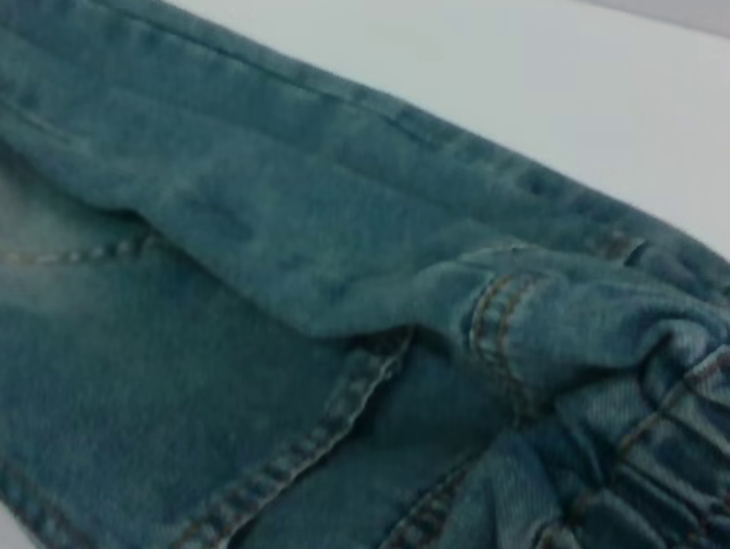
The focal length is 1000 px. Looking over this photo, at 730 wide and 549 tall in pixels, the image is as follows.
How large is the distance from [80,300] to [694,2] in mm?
232

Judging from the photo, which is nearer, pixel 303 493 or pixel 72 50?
pixel 303 493

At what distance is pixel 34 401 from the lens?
264mm

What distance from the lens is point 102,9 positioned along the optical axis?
0.378 meters

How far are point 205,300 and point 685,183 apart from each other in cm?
15.4

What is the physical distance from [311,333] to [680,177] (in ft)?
0.434

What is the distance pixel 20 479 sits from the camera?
254 millimetres

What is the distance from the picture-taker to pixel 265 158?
1.053 feet

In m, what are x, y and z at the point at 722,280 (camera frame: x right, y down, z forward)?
(0.097, 0.001, 0.282)

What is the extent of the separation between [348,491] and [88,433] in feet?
0.227

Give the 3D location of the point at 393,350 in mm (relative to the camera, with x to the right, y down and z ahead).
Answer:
(7, 20, 267)

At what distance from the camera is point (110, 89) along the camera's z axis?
13.83 inches

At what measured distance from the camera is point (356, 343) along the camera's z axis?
0.273 metres

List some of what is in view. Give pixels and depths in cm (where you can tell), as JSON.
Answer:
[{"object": "elastic waist", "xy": [679, 546]}, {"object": "denim", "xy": [195, 267], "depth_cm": 30.1}]

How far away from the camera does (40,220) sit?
309 mm

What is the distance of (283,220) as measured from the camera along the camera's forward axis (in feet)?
0.992

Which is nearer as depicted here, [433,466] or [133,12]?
[433,466]
